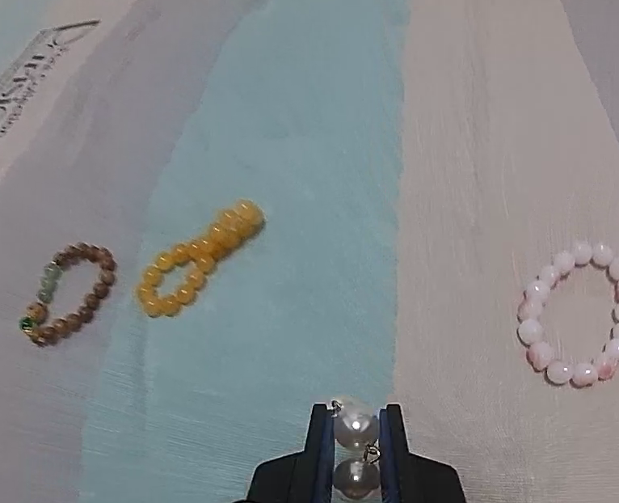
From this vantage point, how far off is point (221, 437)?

8.3 in

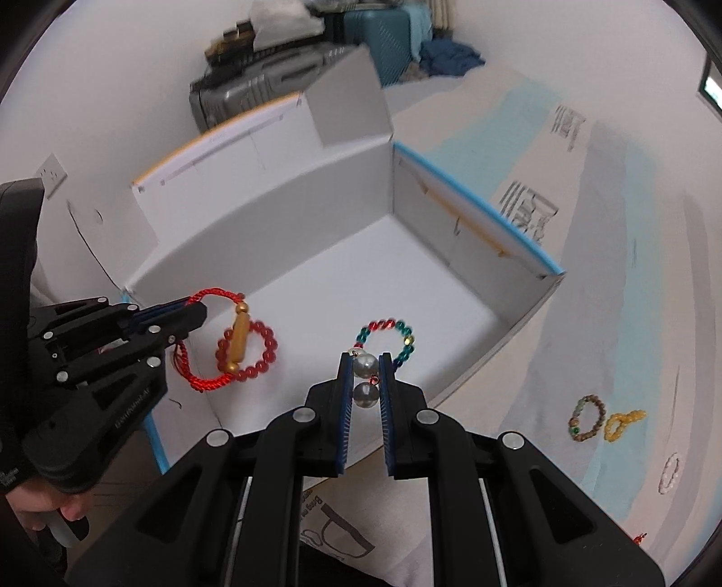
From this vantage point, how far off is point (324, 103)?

14.2 in

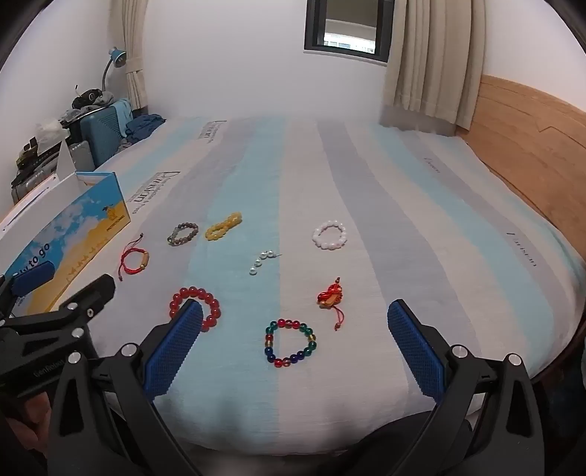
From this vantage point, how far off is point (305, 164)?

28.2 in

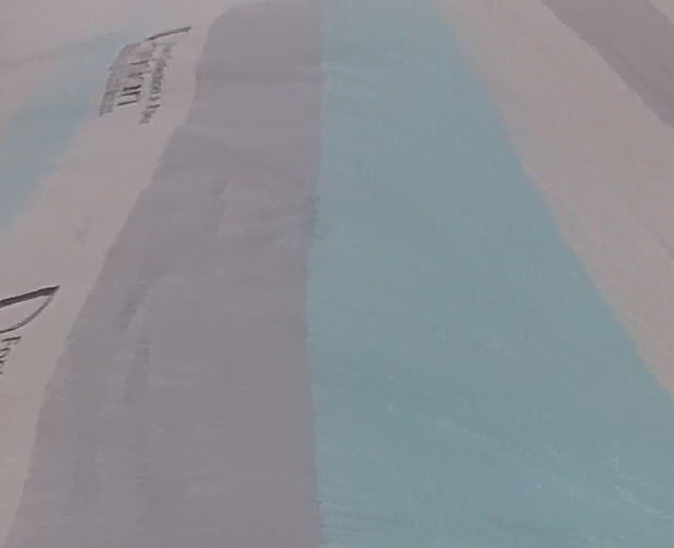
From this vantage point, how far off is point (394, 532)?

8.2 in

